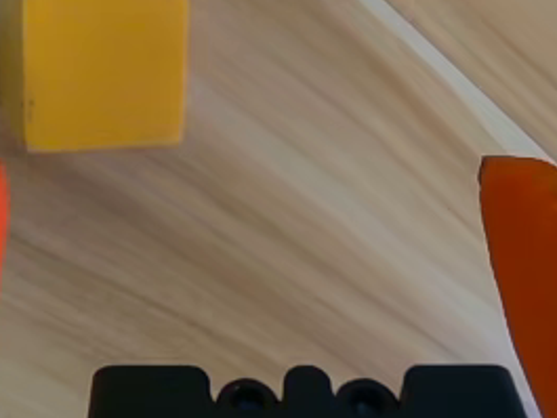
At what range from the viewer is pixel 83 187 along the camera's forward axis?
233 millimetres

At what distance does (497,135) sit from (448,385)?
21.9 centimetres

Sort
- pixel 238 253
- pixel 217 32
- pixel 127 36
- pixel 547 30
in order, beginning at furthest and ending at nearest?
1. pixel 547 30
2. pixel 238 253
3. pixel 217 32
4. pixel 127 36

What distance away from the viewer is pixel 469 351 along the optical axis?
31.9 centimetres

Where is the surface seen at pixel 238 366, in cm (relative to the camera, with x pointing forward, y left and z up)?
(27.7, 1.4, -5.2)

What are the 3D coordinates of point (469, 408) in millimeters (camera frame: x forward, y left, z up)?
(81, -18, -19)

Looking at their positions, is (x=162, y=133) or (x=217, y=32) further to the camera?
(x=217, y=32)

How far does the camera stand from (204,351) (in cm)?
26.9

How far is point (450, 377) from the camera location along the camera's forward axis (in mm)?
85

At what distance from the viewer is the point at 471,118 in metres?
0.283

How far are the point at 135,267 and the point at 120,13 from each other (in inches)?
3.59

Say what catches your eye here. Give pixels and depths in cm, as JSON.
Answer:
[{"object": "yellow cube", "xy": [97, 59], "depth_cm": 18.3}]

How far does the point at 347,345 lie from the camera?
29.4 centimetres

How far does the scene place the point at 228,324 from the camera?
27.0 cm

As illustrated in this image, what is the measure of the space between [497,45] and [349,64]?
5.6 cm

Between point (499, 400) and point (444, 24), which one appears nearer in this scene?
point (499, 400)

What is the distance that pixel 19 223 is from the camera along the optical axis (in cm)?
22.9

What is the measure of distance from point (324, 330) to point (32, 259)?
0.343 feet
